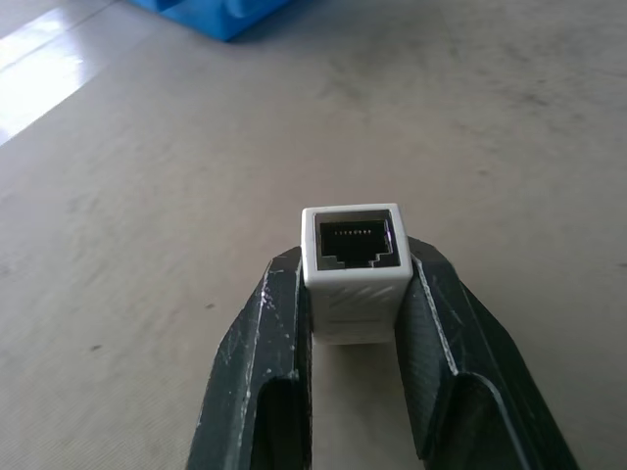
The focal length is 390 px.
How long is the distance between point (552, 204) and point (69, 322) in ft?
0.502

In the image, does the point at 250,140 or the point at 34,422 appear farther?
the point at 250,140

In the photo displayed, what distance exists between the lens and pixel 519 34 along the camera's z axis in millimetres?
189

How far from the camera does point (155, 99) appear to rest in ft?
0.551

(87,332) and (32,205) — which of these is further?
(32,205)

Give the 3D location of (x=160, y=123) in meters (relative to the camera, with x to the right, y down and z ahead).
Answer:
(-0.063, -0.046, 0.158)

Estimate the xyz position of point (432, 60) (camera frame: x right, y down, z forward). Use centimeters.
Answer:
(5.4, -8.1, 17.6)

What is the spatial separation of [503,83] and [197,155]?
0.431 ft

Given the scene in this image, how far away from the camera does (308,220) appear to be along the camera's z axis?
0.271 ft

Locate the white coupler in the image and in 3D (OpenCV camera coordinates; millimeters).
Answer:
[353, 267], at (7, 6, 74)

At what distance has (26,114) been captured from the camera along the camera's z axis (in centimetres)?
16.6

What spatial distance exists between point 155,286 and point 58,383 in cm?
3.4

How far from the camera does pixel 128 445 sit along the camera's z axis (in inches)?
3.58

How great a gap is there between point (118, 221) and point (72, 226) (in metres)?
0.015

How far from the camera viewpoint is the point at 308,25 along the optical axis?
196 mm

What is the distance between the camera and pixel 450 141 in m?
0.145

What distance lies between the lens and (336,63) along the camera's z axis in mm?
176
